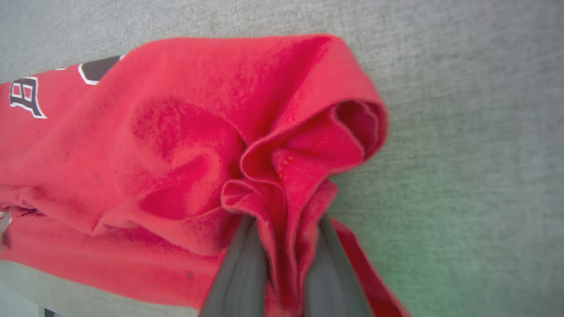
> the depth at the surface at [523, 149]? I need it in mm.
around 64 mm
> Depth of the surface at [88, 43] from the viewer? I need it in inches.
around 4.7 in
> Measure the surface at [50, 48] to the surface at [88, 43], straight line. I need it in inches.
around 1.5 in
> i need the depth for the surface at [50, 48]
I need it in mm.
around 129 mm
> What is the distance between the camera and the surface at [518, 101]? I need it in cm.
around 6.3 cm
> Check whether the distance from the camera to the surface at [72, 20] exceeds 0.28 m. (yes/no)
no
